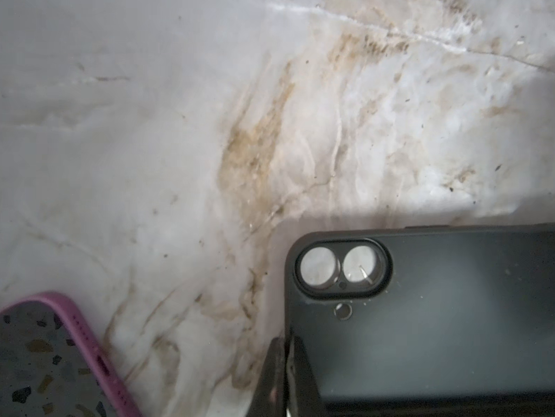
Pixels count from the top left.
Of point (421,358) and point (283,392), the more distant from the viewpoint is point (421,358).
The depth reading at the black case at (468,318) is 4.1 in.
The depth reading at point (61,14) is 3.9 in.
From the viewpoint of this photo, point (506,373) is 4.1 in away.
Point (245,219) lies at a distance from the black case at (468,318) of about 4.4 in.
